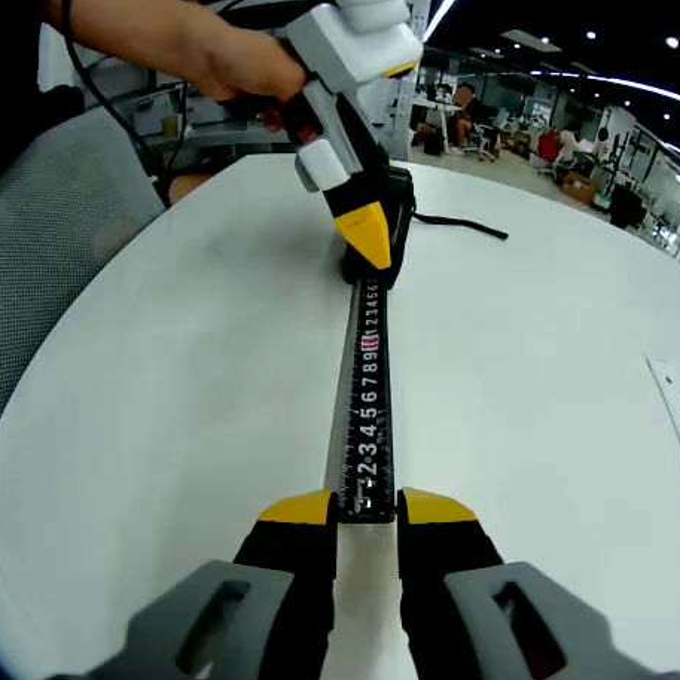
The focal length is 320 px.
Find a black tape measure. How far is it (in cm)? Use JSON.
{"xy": [368, 487], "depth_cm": 12.0}
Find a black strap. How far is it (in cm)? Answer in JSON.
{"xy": [423, 219], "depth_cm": 33.5}
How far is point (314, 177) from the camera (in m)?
0.164
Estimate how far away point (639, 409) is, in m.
0.188
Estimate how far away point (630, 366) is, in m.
0.221
